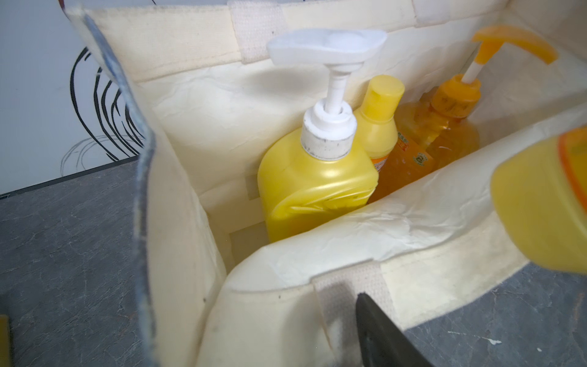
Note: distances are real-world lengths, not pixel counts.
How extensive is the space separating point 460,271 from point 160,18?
0.200 m

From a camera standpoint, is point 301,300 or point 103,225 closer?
point 301,300

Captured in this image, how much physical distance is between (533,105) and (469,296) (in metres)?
0.195

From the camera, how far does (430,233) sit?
4.46 inches

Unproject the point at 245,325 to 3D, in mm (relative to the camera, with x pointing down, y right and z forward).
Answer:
(52, -18, 81)

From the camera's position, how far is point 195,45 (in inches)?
4.81

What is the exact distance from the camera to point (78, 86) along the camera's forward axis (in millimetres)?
349

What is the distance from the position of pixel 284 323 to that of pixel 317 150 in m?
0.090

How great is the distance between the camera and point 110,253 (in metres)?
0.323

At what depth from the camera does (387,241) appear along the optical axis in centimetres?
11.0

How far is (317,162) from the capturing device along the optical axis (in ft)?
0.451

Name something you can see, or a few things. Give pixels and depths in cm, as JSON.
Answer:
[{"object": "orange yellow-capped bottle", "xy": [379, 127], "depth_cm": 17.8}, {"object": "white pump", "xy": [330, 130], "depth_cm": 12.3}, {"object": "amber pump bottle", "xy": [445, 139], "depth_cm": 21.9}]

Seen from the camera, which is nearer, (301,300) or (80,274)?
(301,300)

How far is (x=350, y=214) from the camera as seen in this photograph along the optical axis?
129mm

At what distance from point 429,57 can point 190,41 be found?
219 mm

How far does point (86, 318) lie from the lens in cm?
27.6

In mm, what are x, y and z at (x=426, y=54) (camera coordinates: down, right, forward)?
(-121, 132, 201)

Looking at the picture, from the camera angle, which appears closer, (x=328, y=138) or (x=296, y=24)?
(x=328, y=138)
